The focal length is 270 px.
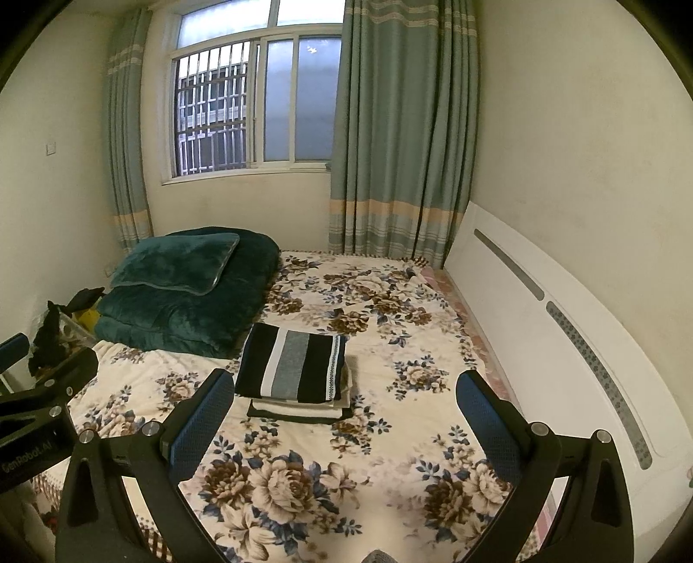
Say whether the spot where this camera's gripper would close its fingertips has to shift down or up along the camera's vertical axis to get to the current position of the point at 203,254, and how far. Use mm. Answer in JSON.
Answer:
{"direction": "up", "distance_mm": 195}

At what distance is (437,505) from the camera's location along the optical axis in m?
0.48

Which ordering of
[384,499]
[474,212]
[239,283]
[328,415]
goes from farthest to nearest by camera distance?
[474,212] > [239,283] > [328,415] > [384,499]

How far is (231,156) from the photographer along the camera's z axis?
62.65 inches

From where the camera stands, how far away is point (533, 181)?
0.84 m

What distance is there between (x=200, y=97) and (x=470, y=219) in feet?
6.72

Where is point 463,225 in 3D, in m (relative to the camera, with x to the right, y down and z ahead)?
(0.700, -0.409, 1.496)

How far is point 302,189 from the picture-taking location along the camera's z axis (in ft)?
5.21

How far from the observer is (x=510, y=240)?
1018 mm

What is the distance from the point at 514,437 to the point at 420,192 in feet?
5.29

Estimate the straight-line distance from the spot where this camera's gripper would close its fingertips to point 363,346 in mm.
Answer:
854

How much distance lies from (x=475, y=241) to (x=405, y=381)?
913 millimetres

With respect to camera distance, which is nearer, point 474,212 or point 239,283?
point 239,283

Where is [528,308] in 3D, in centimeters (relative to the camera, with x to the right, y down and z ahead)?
(68.4, 6.4, 84.8)

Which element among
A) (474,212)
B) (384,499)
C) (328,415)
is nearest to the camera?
(384,499)

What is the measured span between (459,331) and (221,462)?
39.76 inches

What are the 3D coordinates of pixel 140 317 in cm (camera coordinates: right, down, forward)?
(-86.2, 10.6, 83.1)

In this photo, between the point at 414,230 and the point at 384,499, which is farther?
the point at 414,230

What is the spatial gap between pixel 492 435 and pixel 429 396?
0.79 meters

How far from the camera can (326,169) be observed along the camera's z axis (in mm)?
1558

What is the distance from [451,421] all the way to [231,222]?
1.74m

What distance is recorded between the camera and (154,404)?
2.085ft

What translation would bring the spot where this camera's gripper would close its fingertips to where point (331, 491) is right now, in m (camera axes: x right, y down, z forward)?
(-0.049, 0.464, 0.393)

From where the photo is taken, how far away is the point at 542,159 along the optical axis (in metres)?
0.76

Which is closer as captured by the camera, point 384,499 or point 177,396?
point 384,499

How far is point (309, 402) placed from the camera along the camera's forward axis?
0.61 metres

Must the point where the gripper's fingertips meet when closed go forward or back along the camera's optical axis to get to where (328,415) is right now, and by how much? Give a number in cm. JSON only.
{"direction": "forward", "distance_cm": 54.5}
